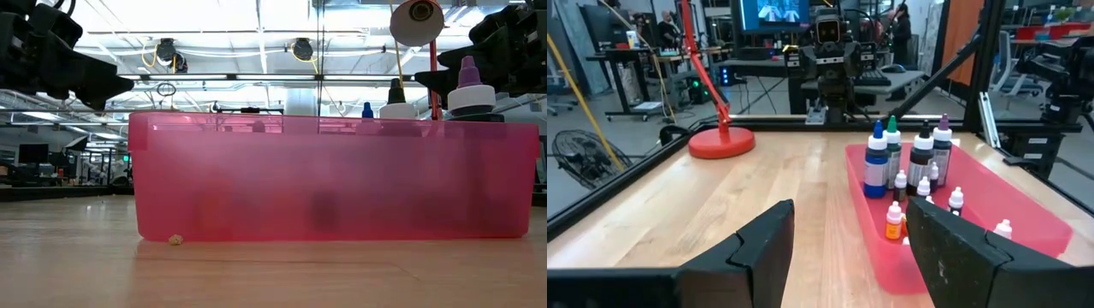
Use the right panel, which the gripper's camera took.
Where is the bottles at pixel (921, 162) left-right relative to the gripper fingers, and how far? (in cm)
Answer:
right by 13.9 cm
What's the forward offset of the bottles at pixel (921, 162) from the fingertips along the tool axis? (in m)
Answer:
0.296 m
